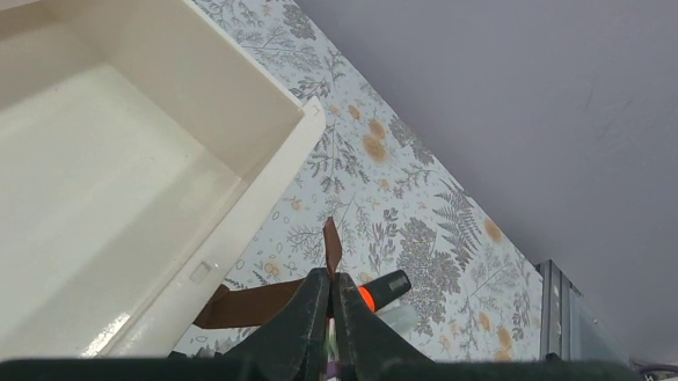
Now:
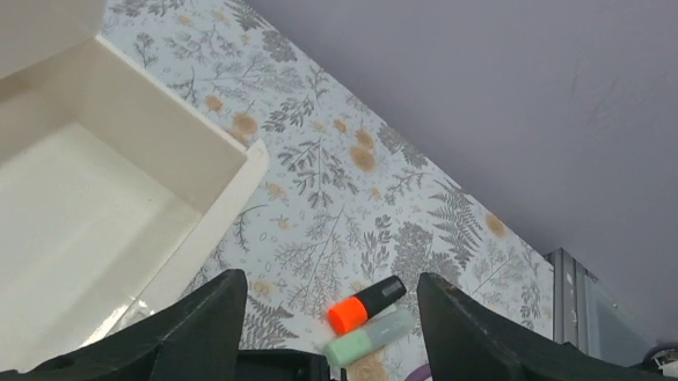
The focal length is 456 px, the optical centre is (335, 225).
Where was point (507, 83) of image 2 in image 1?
[523, 90]
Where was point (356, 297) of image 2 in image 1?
[364, 288]
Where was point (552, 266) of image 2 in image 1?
[541, 277]
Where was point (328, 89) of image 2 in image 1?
[344, 73]
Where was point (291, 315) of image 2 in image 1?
hidden
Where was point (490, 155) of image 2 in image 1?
[496, 161]
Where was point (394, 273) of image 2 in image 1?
[400, 268]
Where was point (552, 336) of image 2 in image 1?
[539, 346]
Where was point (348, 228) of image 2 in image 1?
[357, 217]
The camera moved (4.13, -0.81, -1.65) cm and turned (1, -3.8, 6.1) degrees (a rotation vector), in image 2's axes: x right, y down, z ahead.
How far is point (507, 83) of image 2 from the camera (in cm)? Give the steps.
Same point in image 1: (523, 90)
Lens distortion: small
With the camera's turn undone = (523, 90) rotated by (-1, 3.8, -6.1) degrees = (543, 74)
Shift in x = 543 − 507 = 36 px
Pixels from centre = 543 − 335 = 208 px
Depth = (focal length × move right − pixels from centre × move ahead) ÷ shift = (456 × 4.13 − 208 × (-1.65)) ÷ 36 = (1883.28 − (-343.2)) ÷ 36 = 2226.48 ÷ 36 = 61.8 cm
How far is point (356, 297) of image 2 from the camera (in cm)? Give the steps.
Same point in image 1: (364, 288)
Lens distortion: small
With the camera's turn undone = (364, 288) rotated by (-1, 3.8, -6.1) degrees = (402, 291)
Shift in x = 402 − 356 = 46 px
Pixels from centre = 402 − 335 = 67 px
Depth = (focal length × move right − pixels from centre × move ahead) ÷ shift = (456 × 4.13 − 67 × (-1.65)) ÷ 46 = (1883.28 − (-110.55)) ÷ 46 = 1993.83 ÷ 46 = 43.3 cm
